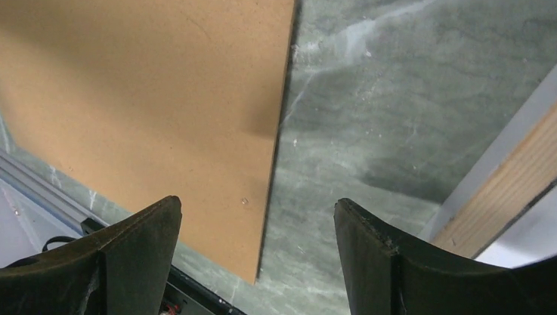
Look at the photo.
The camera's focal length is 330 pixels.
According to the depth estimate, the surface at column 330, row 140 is 0.158 meters from the camera.
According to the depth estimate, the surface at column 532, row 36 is 0.104 meters from the camera.
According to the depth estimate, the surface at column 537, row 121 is 0.098 meters from the camera.
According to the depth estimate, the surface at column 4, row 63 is 0.276 meters from the camera.
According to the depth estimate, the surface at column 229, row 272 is 0.273 meters from the camera.
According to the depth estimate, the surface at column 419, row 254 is 0.079 meters from the camera.
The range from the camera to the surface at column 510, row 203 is 0.113 meters.
